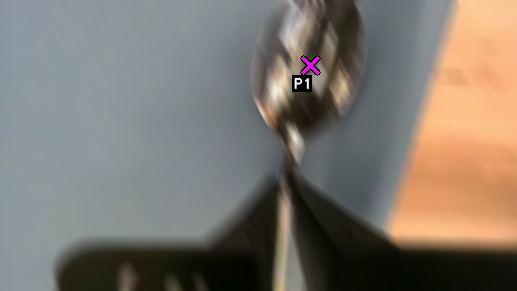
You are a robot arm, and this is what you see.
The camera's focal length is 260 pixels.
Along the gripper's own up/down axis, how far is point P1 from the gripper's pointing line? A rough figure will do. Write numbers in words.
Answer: Up: five centimetres
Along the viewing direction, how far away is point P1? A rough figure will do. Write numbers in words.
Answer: Nine centimetres
